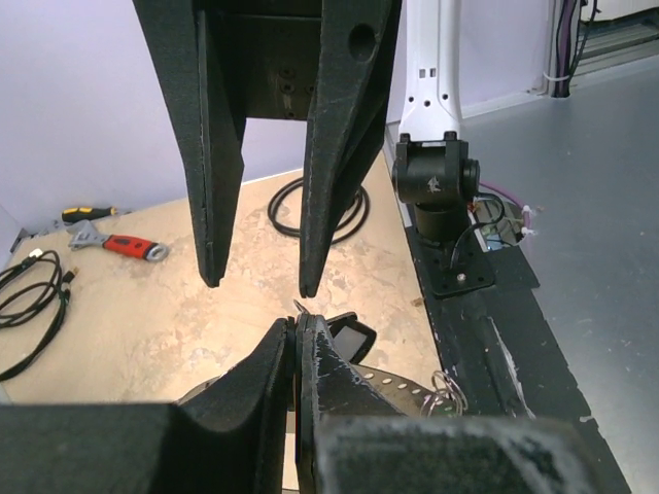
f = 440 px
### Is the surface at (530,166) more remote from the camera than the surface at (562,99)? Write 1 for yes and 0 for no.
0

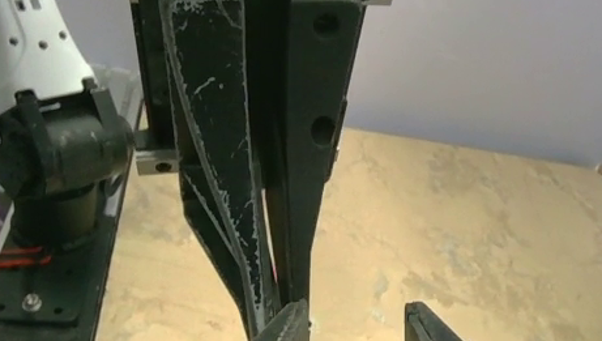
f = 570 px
### Is the surface at (304,126) more remote from the camera than the surface at (532,336)? Write 1 for yes and 0 for no.
0

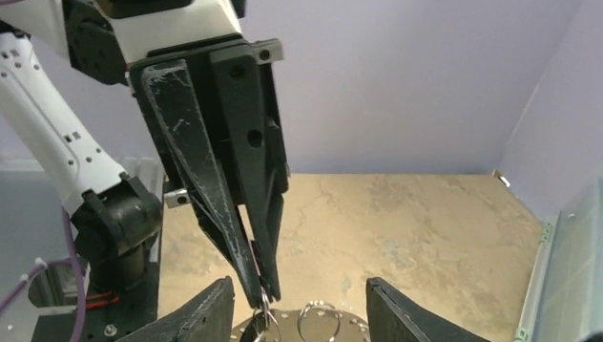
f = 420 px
### Is the surface at (23,295) more remote from the camera than the surface at (200,191)? Write 1 for yes and 0 for no.
1

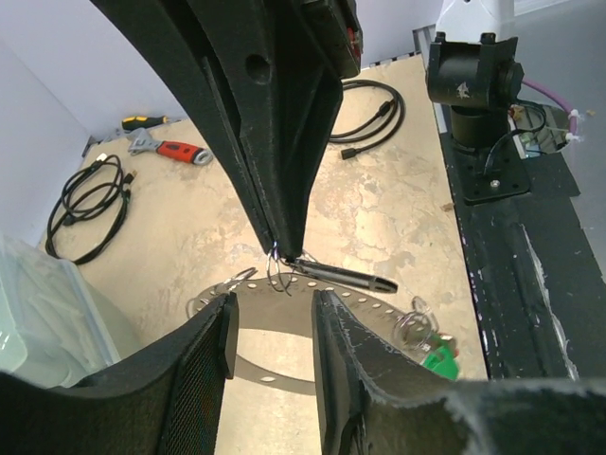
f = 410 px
### Is the surface at (40,77) more remote from the camera than the surface at (403,123)? Write 1 for yes and 0 for no.
1

